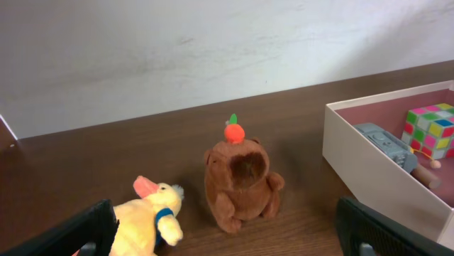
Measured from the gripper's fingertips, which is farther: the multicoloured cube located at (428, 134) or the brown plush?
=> The multicoloured cube.
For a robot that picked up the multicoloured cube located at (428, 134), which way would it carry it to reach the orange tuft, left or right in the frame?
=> Left.
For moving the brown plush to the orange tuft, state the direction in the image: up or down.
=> Up.
